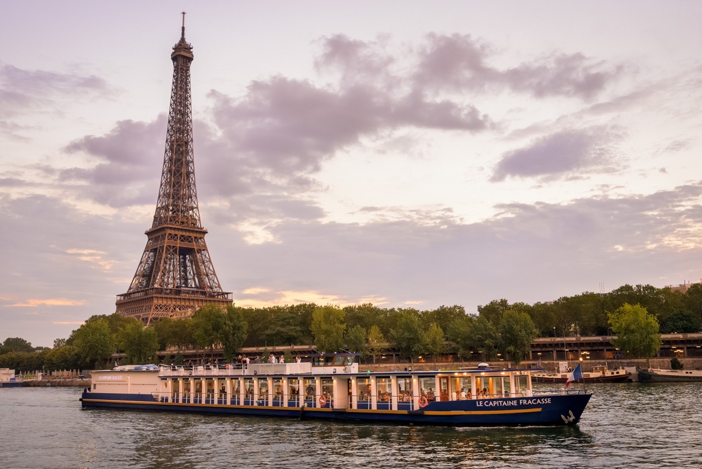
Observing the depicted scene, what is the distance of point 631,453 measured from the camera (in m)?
34.0

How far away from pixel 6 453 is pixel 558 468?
31.7m

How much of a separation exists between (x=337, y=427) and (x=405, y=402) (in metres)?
5.17

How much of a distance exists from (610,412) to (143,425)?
37262mm

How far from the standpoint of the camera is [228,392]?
58.0 m

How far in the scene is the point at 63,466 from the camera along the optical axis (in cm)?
3451

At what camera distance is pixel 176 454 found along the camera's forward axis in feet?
122

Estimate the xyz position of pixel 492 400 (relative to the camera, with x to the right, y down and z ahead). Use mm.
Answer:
(9222, 10835, 42902)

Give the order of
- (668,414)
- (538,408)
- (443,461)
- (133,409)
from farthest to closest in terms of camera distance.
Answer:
(133,409)
(668,414)
(538,408)
(443,461)

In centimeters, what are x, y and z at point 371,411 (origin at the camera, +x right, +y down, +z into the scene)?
(151, 1282, 4762)

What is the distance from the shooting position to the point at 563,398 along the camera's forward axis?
41776 millimetres

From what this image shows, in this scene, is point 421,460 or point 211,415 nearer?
point 421,460

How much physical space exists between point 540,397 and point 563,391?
9710mm

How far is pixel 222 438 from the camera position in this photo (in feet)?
141

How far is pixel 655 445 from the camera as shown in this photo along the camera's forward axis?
1423 inches

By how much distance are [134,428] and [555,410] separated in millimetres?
31243

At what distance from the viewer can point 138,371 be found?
6643 cm

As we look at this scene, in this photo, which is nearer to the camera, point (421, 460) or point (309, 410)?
point (421, 460)

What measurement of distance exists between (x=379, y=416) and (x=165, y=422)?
18.8m

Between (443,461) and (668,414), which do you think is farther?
(668,414)

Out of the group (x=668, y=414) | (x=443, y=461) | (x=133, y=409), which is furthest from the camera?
(x=133, y=409)

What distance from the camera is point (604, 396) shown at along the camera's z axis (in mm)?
68561

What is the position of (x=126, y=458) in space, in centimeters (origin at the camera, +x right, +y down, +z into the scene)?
(-1255, 1256, 3671)
